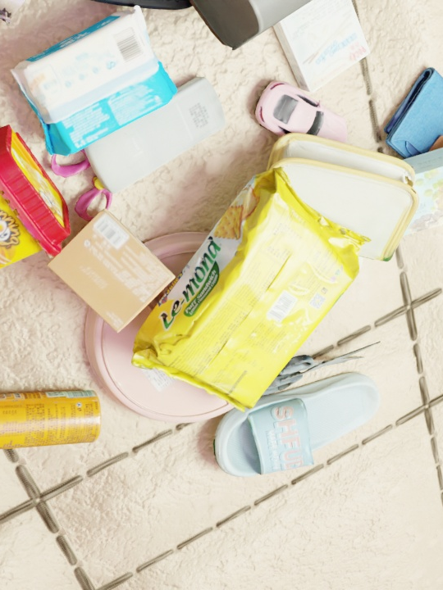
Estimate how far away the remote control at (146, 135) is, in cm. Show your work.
Opposite edges: (94, 174), (218, 97)
Actual span across the view ≈ 14.6 cm
Apparent span = √((218 - 94)² + (174 - 97)²) = 146 px
Focal length ≈ 750 px
Distance = focal length × actual span / apparent span = 750 × 14.6 / 146 = 75.0 cm
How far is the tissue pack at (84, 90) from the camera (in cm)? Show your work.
Opposite edges: (36, 114), (153, 51)
Actual span across the view ≈ 12.4 cm
Apparent span = √((153 - 36)² + (114 - 51)²) = 133 px
Distance = focal length × actual span / apparent span = 750 × 12.4 / 133 = 69.9 cm
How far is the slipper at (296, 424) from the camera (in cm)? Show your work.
Opposite edges: (215, 452), (379, 403)
Actual span across the view ≈ 22.0 cm
Apparent span = √((379 - 215)² + (452 - 403)²) = 171 px
Distance = focal length × actual span / apparent span = 750 × 22.0 / 171 = 96.5 cm
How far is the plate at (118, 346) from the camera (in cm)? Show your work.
Opposite edges: (174, 232), (174, 423)
Actual span across the view ≈ 21.4 cm
Apparent span = 423 - 232 = 191 px
Distance = focal length × actual span / apparent span = 750 × 21.4 / 191 = 84.0 cm
